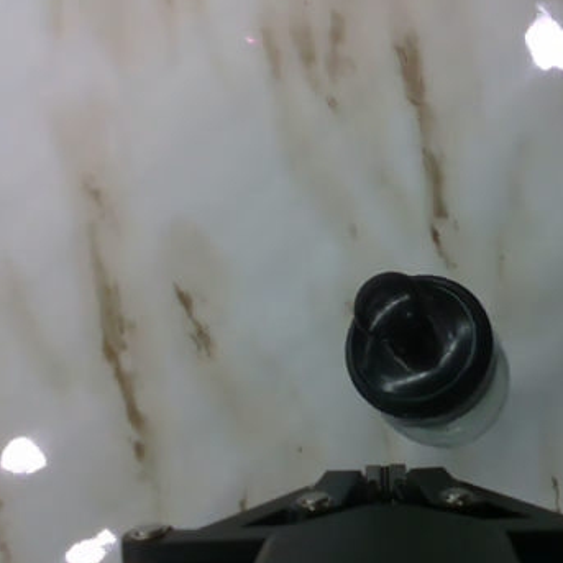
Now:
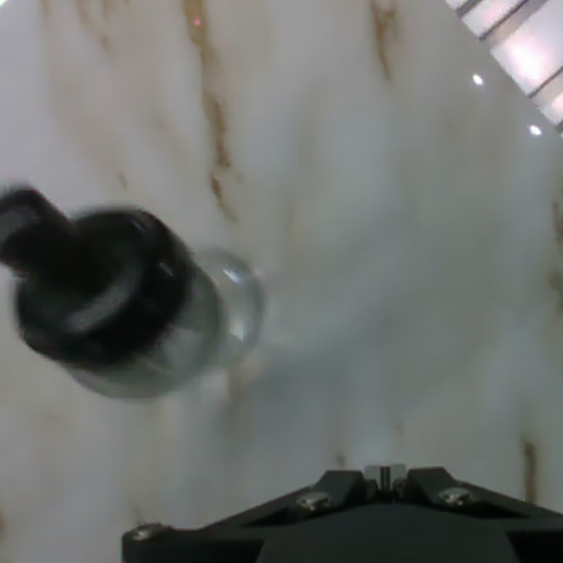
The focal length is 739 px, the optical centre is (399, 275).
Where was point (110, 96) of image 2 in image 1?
[340, 155]
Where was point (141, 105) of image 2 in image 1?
[368, 163]
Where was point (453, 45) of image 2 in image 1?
out of view
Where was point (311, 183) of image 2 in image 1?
[519, 230]
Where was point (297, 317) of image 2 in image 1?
[508, 352]
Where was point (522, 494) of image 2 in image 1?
out of view
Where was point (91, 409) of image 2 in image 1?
[326, 438]
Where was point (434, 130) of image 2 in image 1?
out of view
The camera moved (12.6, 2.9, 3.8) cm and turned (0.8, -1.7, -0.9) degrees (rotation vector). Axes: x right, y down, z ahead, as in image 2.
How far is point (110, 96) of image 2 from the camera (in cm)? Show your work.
Match in image 1: (340, 155)
Lens distortion: small
Without the rotation = (340, 155) rotated by (-0.8, 1.7, 0.9) degrees = (364, 165)
Disparity in x = 364 − 110 = 254 px
Pixels from centre = 364 − 399 = -35 px
Depth = (focal length × move right − pixels from centre × move ahead) / disparity = (739 × 12.6 − (-35) × 3.8) / 254 = (9311.4 − (-133)) / 254 = 9444.4 / 254 = 37.2 cm
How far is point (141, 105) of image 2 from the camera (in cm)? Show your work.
Match in image 1: (368, 163)
Lens distortion: small
Without the rotation = (368, 163) rotated by (-0.8, 1.7, 0.9) degrees = (392, 173)
Disparity in x = 392 − 141 = 251 px
Pixels from centre = 392 − 399 = -7 px
Depth = (focal length × move right − pixels from centre × move ahead) / disparity = (739 × 12.6 − (-7) × 3.8) / 251 = (9311.4 − (-26.6)) / 251 = 9338 / 251 = 37.2 cm
